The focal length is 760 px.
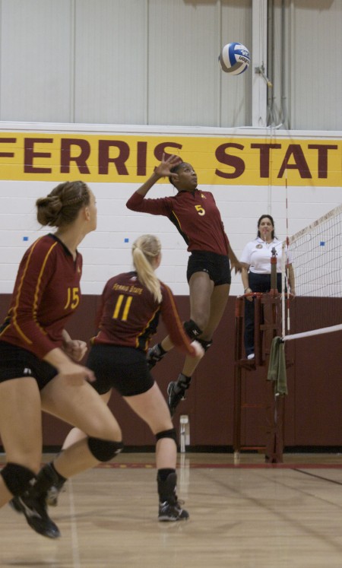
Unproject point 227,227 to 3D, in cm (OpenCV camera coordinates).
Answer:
(87, -86, 1172)

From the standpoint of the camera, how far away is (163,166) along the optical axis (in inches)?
269

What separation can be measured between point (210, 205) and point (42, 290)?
13.3 feet

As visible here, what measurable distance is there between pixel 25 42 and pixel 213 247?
6492 mm

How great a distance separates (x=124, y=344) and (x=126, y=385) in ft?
0.86

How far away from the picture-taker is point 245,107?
12250 mm

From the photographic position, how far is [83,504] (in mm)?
5641

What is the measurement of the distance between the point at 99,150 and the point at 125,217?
1.13 m

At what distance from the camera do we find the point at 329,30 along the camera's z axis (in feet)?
41.1

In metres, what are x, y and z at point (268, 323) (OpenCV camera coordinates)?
(1.25, 0.50, 9.74)

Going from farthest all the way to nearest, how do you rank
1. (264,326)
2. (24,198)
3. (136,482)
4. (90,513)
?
(24,198)
(264,326)
(136,482)
(90,513)

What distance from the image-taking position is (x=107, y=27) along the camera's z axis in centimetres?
1224

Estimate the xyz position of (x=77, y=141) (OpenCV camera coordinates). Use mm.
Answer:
(-1435, -2191, 11758)

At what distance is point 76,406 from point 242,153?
8.81m

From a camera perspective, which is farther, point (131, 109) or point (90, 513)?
point (131, 109)

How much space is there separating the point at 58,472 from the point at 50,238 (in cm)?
126

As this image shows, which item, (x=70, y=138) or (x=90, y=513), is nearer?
(x=90, y=513)

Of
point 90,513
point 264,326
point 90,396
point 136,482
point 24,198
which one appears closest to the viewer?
point 90,396

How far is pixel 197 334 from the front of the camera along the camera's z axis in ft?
23.1

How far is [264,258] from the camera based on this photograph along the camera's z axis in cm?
1057

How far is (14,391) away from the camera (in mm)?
3471

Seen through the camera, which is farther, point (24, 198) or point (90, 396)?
point (24, 198)

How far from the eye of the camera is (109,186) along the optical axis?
11.7 m
